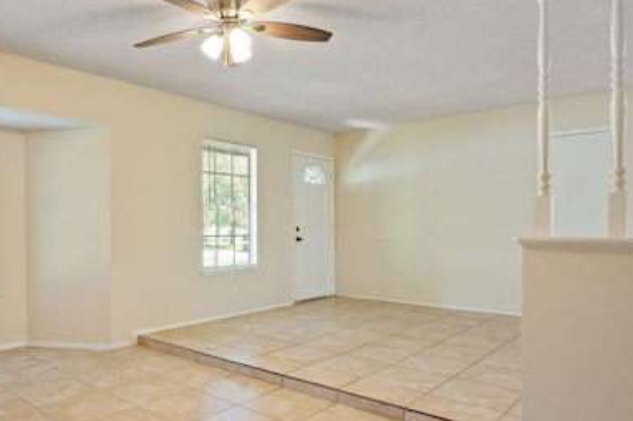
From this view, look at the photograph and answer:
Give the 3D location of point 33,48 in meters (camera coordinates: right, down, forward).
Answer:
(-2.21, -1.26, 3.40)

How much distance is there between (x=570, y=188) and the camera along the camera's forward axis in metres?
5.64

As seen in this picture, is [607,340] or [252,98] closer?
[607,340]

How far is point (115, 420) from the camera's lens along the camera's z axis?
2658mm

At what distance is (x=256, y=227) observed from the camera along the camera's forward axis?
582 centimetres

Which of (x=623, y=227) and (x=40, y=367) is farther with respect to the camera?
(x=40, y=367)

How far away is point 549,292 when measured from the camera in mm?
2537

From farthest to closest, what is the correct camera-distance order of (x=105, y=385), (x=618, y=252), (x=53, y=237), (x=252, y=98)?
(x=252, y=98)
(x=53, y=237)
(x=105, y=385)
(x=618, y=252)

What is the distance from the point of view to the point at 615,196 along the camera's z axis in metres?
2.43

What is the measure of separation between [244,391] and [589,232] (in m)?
4.22

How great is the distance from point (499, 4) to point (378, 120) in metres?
3.21

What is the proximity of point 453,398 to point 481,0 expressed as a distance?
2.47 m

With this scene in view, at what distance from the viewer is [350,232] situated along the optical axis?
7.09 meters

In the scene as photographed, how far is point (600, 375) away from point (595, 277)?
46 cm

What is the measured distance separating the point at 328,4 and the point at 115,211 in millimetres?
2642

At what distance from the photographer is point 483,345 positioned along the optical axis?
4.39 meters

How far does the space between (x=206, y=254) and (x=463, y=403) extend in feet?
10.4

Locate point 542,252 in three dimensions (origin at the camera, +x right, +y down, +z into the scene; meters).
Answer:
(1.11, 0.22, 2.57)

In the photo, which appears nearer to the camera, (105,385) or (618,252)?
(618,252)

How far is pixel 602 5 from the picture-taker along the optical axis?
11.0 feet

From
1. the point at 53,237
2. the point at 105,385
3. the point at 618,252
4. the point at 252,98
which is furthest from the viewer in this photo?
the point at 252,98

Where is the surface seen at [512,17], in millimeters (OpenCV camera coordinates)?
(1261, -1271, 3420)

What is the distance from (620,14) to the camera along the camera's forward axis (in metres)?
2.40
